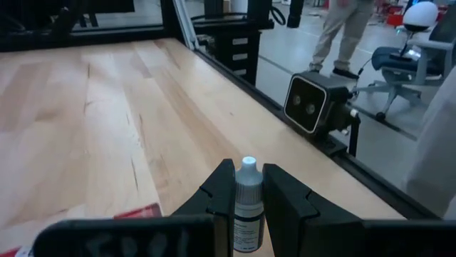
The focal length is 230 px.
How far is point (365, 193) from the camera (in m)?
0.169
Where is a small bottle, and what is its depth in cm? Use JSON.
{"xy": [249, 211], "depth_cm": 9.8}
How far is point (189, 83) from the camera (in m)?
0.317
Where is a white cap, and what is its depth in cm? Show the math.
Position in the image: (249, 177)
Endpoints: (249, 156), (249, 204)
Size in pixels = 204 - 156 = 48 px
True size ≈ 2.0 cm
Depth = focal length · true size / size in pixels = 230 · 2.0 / 48 = 9.6 cm
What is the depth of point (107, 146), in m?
0.202
